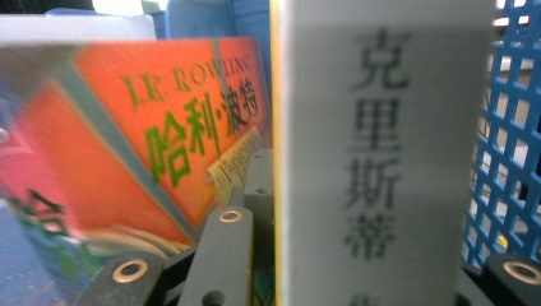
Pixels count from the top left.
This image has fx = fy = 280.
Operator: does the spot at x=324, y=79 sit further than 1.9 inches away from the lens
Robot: No
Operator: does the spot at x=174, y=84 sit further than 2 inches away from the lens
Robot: Yes
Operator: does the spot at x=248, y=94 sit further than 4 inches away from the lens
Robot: Yes
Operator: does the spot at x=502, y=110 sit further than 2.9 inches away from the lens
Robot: Yes
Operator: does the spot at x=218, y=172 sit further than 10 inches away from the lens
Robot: No
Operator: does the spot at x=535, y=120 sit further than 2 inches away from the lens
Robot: Yes
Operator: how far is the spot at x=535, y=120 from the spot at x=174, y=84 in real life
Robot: ~6.3 inches
